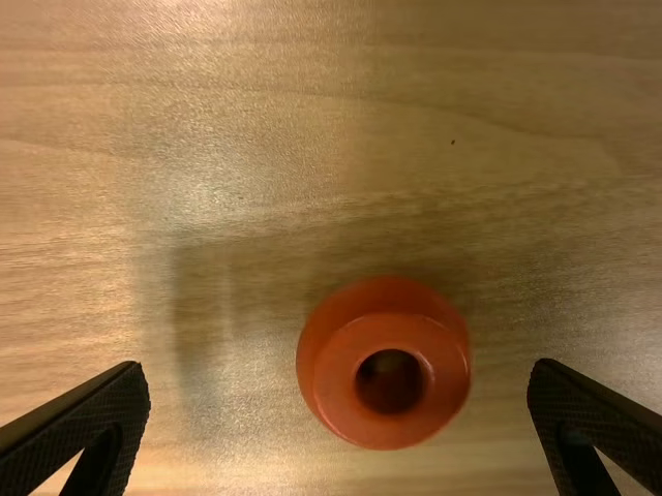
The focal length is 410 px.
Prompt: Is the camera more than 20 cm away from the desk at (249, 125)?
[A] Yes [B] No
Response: B

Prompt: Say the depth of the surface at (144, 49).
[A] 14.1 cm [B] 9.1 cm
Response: B

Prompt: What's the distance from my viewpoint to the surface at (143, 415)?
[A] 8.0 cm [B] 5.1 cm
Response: A

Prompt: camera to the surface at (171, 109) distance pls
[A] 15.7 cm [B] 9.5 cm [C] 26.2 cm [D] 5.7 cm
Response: B

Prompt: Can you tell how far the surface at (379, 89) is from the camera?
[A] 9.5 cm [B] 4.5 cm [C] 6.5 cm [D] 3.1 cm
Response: A

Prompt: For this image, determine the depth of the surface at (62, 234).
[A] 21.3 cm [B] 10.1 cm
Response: B

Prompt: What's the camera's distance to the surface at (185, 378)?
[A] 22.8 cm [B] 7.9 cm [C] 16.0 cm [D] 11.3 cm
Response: D

